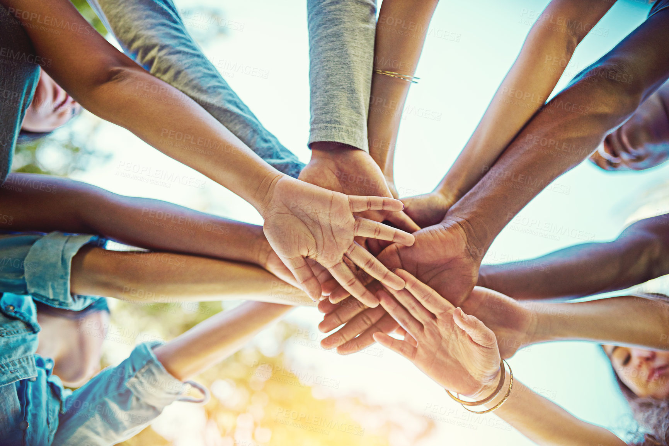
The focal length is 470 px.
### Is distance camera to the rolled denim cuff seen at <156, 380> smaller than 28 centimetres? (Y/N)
N

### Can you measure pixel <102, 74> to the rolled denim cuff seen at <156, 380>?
roughly 366 millimetres

